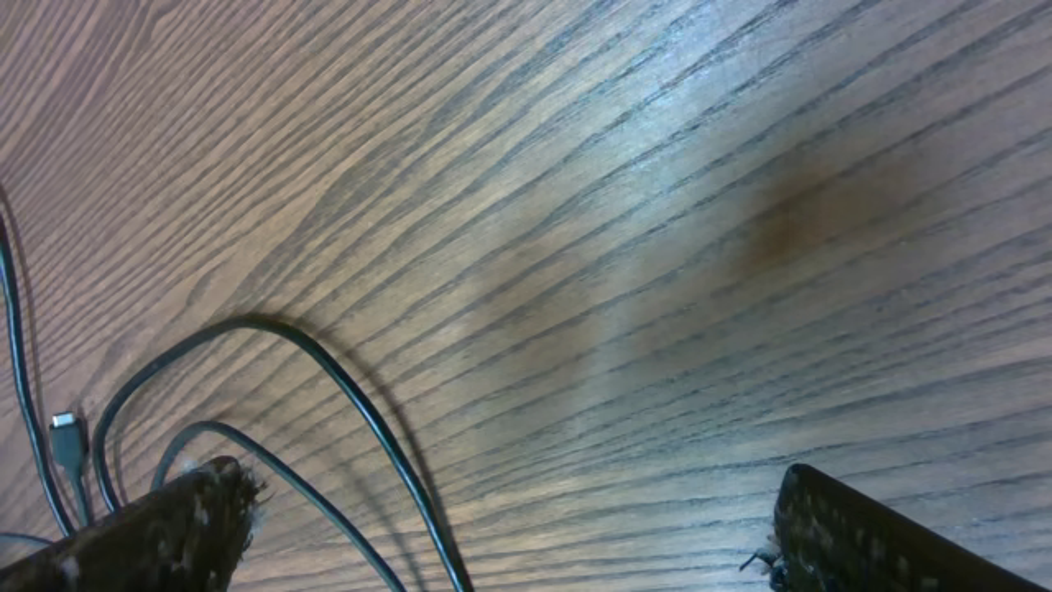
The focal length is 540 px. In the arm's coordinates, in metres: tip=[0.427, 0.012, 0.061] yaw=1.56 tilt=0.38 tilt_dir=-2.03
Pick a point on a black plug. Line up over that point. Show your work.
Black plug: at (68, 426)
Where the gripper would land: (600, 356)
Gap right in the image ≈ -0.272 m
Gap up in the image ≈ -0.079 m
Image right, in the arm's axes = (cos(yaw), sin(yaw)) = (cos(1.56), sin(1.56)) = (0.011, 1.000)
Image up, in the arm's axes = (-sin(yaw), cos(yaw)) = (-1.000, 0.011)
Move = gap right · image right + gap up · image up = -0.272 · (0.011, 1.000) + (-0.079) · (-1.000, 0.011) = (0.076, -0.273) m
Target = tip + move = (0.427, 0.012) + (0.076, -0.273) = (0.503, -0.261) m
Distance to move = √(0.076² + (-0.273)²) = 0.283 m
Lined up before moving (within 0.02 m)? 0.283 ≥ 0.02, so no
